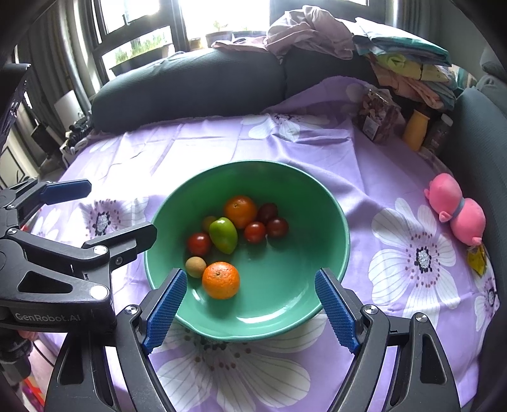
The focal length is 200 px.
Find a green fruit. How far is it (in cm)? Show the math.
Location: (222, 230)
Edge pixels: (216, 220), (232, 252)
Apparent span = sqrt((232 - 216)**2 + (252 - 220)**2) = 36 px
Physical span ~ 4.3 cm
Depth = focal length * physical span / apparent span = 200 * 4.3 / 36 = 23.9 cm
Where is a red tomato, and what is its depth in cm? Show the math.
Location: (256, 230)
Edge pixels: (244, 232), (266, 232)
Apparent span = 266 - 244 = 22 px
Physical span ~ 2.7 cm
Depth = focal length * physical span / apparent span = 200 * 2.7 / 22 = 24.5 cm
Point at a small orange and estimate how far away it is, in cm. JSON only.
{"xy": [221, 276], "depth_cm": 19.1}
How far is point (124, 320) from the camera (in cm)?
6.1
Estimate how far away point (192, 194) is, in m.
0.234
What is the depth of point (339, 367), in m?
0.150
